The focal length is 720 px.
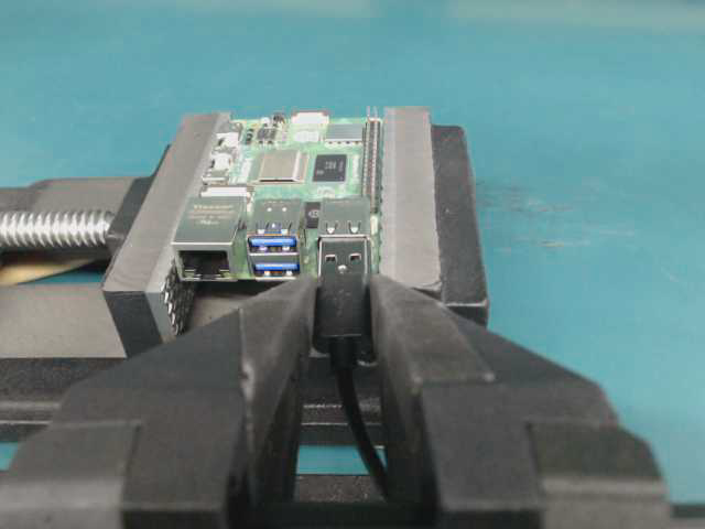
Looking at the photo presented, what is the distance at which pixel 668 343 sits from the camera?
0.725 ft

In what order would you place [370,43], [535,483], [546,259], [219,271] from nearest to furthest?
[535,483] → [219,271] → [546,259] → [370,43]

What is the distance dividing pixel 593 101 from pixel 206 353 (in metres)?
0.30

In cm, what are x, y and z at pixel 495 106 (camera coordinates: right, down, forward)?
(7.2, -8.2, 35.5)

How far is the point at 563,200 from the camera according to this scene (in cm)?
28.6

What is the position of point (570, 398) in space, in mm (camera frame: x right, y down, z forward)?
(25, 14, 81)

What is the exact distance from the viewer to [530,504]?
67mm

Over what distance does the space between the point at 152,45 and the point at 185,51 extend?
0.96 inches

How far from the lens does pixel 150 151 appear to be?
1.115 ft

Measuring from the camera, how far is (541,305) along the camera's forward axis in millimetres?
241

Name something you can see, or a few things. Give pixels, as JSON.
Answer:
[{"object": "green vise-held circuit board", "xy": [290, 182]}]

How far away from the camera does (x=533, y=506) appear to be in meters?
0.07

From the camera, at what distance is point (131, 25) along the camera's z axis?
459mm

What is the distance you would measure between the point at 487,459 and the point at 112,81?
38.0 cm

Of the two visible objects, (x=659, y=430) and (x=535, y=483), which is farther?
(x=659, y=430)

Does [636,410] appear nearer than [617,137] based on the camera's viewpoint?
Yes

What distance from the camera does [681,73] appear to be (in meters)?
0.36

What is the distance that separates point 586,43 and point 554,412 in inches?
14.56
